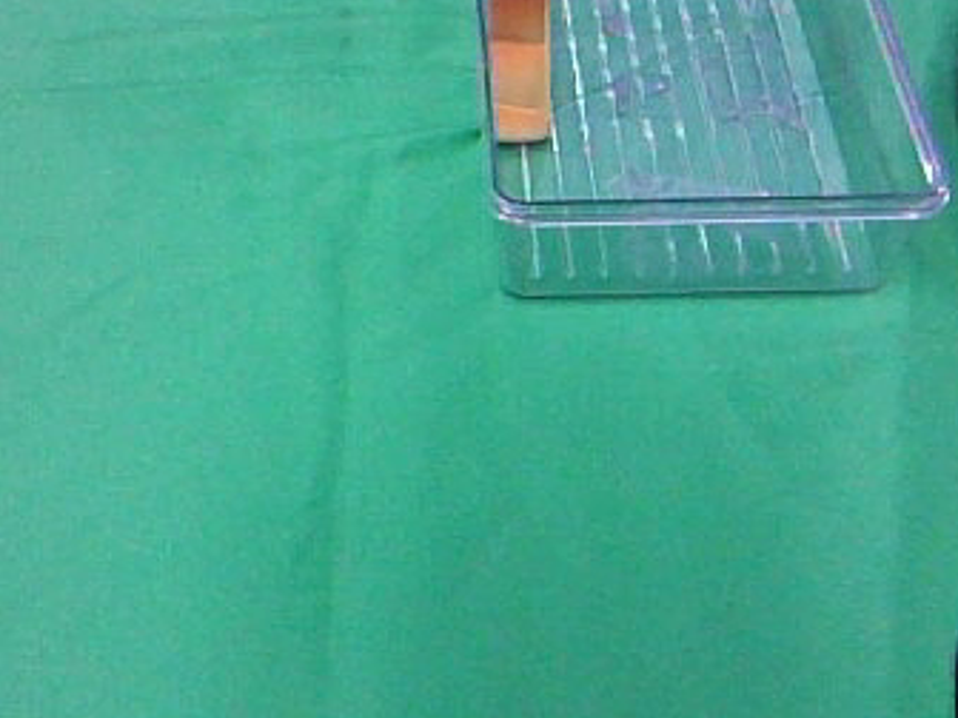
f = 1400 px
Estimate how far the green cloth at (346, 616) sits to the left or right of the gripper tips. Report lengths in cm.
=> Left by 1.2 cm
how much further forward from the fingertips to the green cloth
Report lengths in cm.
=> Approximately 22.0 cm
